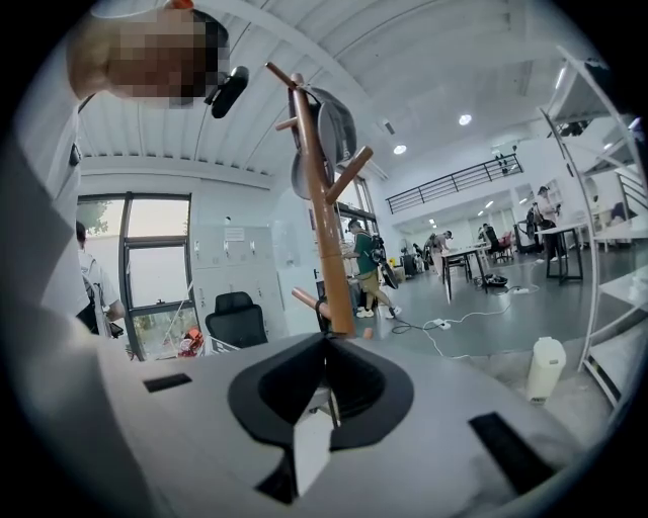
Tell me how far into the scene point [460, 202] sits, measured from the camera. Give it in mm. 4058 millimetres
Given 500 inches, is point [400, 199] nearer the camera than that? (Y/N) Y
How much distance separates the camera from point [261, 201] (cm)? 228.5 centimetres
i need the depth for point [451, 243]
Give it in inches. 153.3 inches
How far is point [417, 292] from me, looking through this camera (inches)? 116.2 inches
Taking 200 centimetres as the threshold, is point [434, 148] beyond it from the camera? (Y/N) Y
